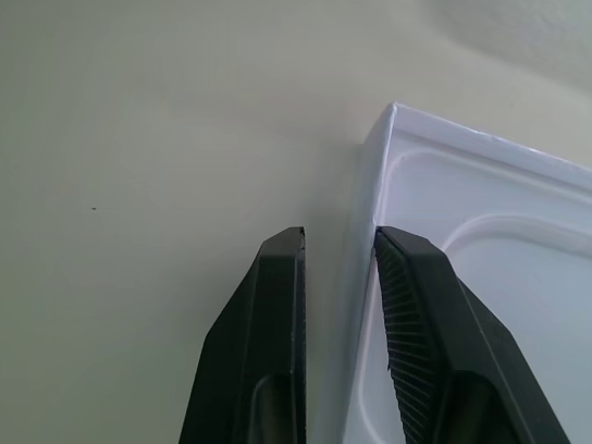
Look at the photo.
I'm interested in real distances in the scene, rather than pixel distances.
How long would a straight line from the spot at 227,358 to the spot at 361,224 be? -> 5.6 cm
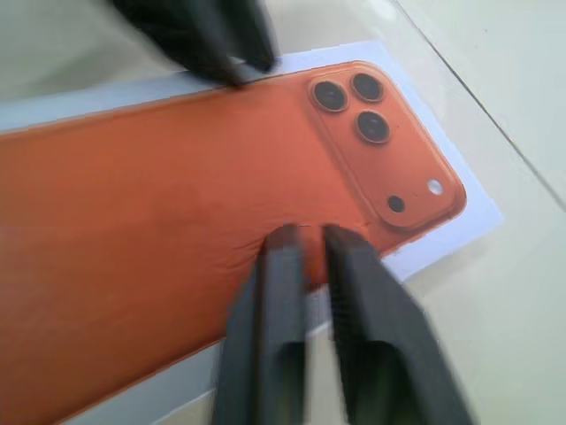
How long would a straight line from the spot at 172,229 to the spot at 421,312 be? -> 6.4 cm
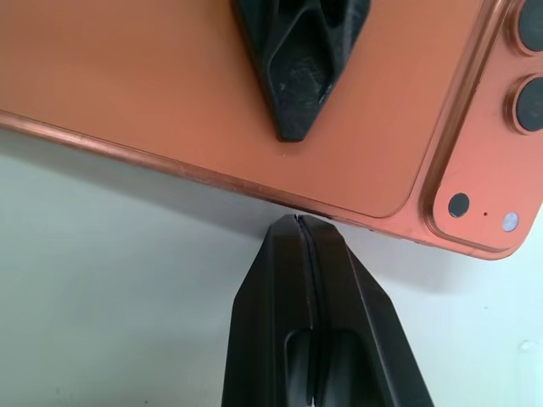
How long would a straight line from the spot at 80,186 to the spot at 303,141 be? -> 5.9 cm
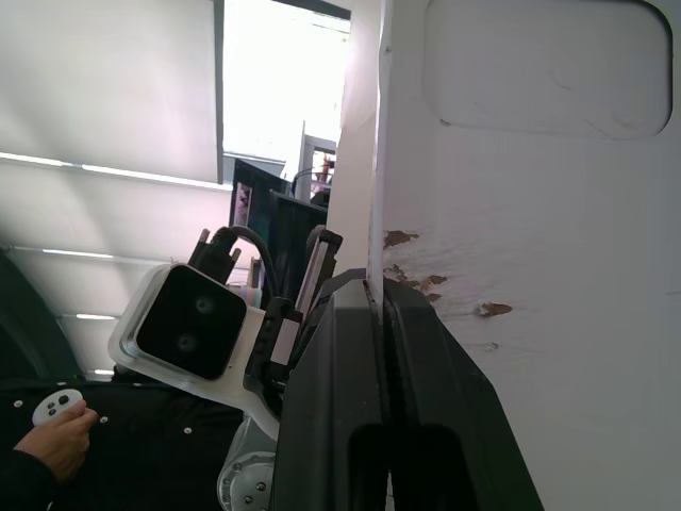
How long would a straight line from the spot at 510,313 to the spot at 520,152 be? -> 4.9 cm
